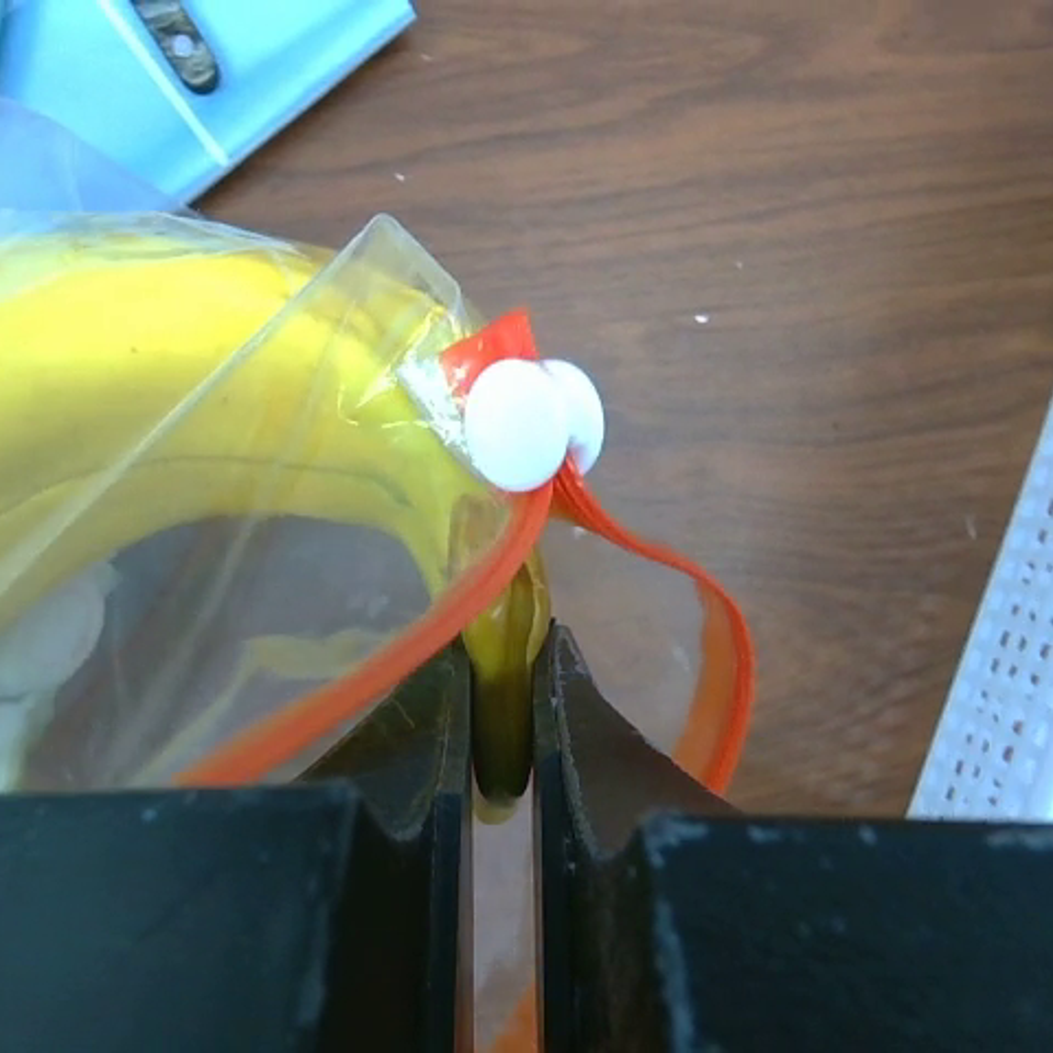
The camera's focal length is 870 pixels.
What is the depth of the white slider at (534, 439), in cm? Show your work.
True size ≈ 1.4 cm
Edges: (534, 363), (534, 488)
Size in the image = 488 - 363 = 125 px
Distance from the camera = focal length * true size / size in the image = 870 * 1.4 / 125 = 9.7 cm
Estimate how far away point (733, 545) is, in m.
0.289
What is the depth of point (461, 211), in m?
0.271
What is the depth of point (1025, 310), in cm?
29.0
